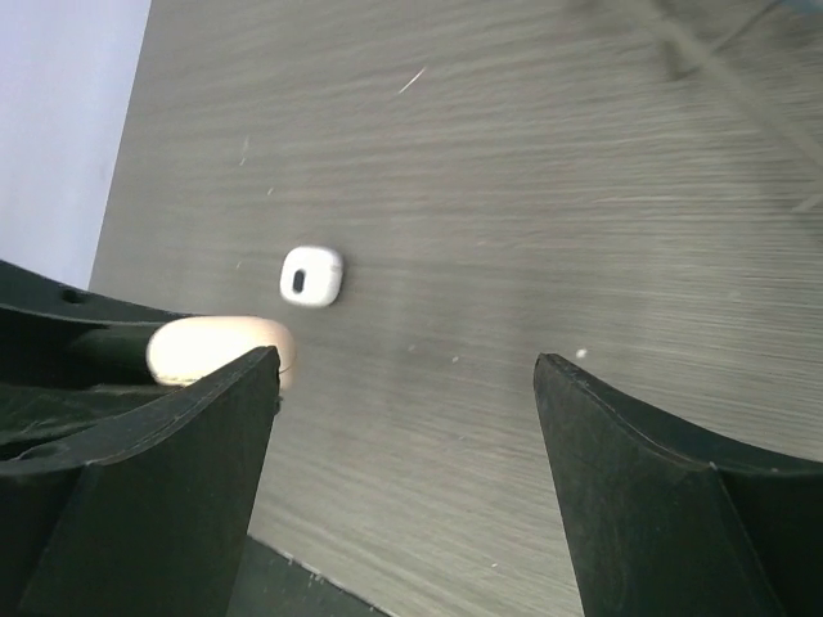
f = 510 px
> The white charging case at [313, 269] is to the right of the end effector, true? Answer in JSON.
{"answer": false}
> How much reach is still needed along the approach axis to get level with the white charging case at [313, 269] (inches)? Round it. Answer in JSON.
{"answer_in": 7}
